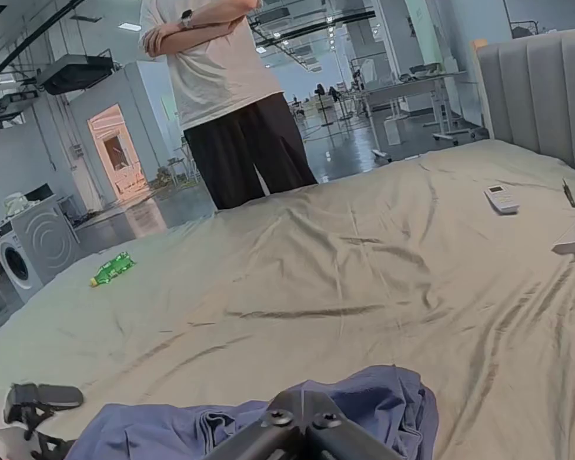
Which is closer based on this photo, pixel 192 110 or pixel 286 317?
pixel 286 317

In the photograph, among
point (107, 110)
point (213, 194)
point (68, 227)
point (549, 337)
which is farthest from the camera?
point (107, 110)

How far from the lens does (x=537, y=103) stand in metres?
0.720

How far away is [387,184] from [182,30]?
0.839 m

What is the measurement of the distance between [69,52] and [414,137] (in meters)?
7.200

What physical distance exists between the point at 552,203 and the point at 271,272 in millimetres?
611

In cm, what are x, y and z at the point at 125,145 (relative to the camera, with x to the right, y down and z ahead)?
(-381.8, -203.5, 717.9)

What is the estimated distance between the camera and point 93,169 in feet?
23.742

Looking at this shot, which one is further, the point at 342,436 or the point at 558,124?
the point at 558,124

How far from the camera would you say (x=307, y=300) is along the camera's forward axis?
0.541 m

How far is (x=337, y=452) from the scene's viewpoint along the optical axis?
0.070 metres

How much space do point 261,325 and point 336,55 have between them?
7121 mm

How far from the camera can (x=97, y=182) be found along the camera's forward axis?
7.317 metres

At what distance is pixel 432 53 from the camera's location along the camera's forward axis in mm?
3497

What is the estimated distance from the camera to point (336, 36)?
244.00 inches

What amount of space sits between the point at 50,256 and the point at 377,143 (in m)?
3.619

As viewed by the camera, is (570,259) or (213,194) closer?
(570,259)

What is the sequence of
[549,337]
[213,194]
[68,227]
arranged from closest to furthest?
[549,337], [213,194], [68,227]

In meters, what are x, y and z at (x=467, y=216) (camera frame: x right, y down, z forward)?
(0.369, -0.033, 0.624)

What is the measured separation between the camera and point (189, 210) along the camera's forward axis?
4341mm

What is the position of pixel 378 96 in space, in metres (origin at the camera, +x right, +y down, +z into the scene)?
(0.896, -1.346, 3.095)

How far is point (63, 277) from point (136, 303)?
821mm

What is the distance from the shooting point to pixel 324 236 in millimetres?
749
